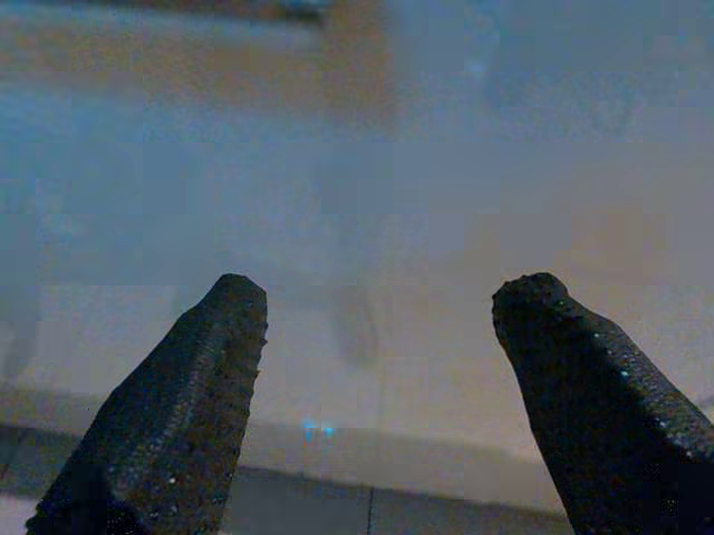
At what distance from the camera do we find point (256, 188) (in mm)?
159

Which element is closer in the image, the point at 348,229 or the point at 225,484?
the point at 225,484

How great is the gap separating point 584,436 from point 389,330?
155 mm

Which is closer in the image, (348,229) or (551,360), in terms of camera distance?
(551,360)

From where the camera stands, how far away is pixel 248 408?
8.5 cm

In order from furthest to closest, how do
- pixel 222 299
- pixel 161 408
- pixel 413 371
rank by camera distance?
1. pixel 413 371
2. pixel 222 299
3. pixel 161 408

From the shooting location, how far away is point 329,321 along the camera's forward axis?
0.23m

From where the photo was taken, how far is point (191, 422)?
0.06 m

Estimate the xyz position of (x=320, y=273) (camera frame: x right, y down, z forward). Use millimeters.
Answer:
(-16, 6, 193)

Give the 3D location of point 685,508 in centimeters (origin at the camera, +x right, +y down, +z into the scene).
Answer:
(4.0, 3.0, 5.3)

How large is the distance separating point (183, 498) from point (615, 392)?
0.06 metres

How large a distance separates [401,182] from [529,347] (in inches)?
3.01

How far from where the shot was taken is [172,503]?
0.06 meters

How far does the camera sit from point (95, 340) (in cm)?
29.5

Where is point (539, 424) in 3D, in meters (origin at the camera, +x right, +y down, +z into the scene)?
(0.034, 0.030, 0.082)

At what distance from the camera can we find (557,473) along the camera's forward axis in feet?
0.25

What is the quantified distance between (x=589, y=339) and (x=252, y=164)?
0.12 meters

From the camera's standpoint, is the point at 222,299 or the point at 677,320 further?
the point at 677,320

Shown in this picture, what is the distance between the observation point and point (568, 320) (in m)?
0.08

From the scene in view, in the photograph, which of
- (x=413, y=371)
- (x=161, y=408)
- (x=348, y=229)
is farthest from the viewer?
(x=413, y=371)

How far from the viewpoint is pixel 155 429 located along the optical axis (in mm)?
58

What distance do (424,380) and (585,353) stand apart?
0.20 metres

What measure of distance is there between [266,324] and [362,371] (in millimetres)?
179
